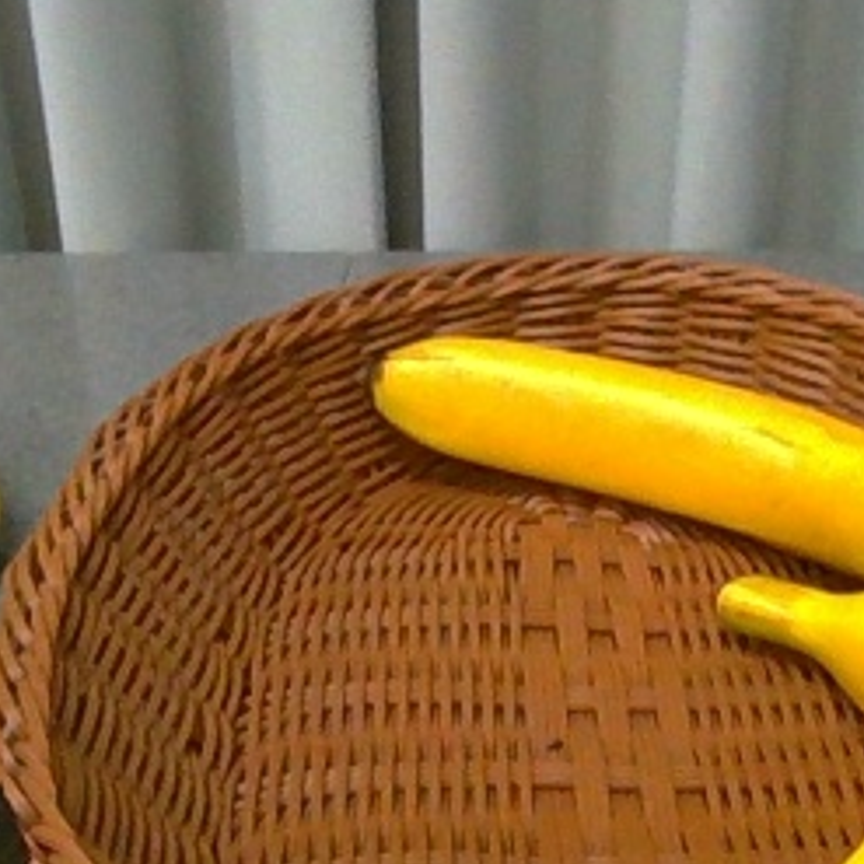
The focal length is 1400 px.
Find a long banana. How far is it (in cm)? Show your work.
Location: (746, 459)
Opposite edges: (665, 509), (705, 378)
Size in pixels = sqrt((705 - 665)**2 + (509 - 378)**2) = 137 px
Physical size ~ 3.9 cm
Depth = focal length * physical size / size in pixels = 1400 * 3.9 / 137 = 39.9 cm
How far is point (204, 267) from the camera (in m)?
0.645
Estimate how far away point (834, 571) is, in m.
0.385
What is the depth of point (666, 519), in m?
0.411
